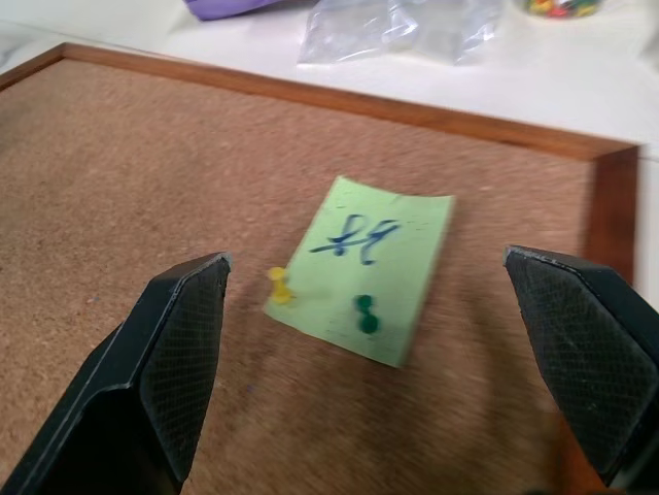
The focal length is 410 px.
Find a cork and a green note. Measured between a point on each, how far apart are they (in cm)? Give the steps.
Cork: pixel (136, 174), depth ≈ 20.1 cm
Green note: pixel (372, 241), depth ≈ 15.9 cm
Gap in the image plane ≈ 11.7 cm
Depth gap = 20.1 - 15.9 = 4.2 cm
Total distance = √(gap in the image plane² + depth gap²) = √(11.7² + 4.2²) = 12.4 cm
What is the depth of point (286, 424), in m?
0.117
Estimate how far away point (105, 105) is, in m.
0.252
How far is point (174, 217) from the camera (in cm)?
17.9
